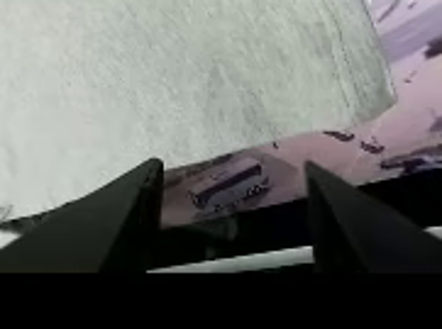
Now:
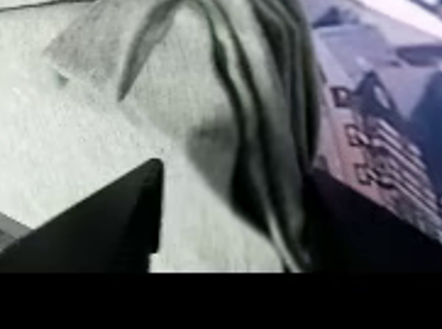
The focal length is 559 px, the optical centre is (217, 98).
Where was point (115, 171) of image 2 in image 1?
out of view
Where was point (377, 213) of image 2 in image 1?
on the gripper
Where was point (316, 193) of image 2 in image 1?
on the gripper
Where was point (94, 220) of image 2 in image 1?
on the gripper
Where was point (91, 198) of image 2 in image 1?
on the gripper
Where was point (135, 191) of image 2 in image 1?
on the gripper
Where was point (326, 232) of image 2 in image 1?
on the gripper
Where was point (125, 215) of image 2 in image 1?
on the gripper
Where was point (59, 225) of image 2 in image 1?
on the gripper
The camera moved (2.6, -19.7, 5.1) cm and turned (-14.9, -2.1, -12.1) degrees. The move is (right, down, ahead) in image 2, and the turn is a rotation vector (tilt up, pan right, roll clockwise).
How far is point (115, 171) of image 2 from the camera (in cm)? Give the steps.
Same point in image 1: out of view, so can't triangulate
Depth ≈ 21.3 cm
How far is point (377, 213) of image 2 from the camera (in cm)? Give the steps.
Same point in image 1: it moves with the camera, so can't triangulate
Depth ≈ 12.6 cm
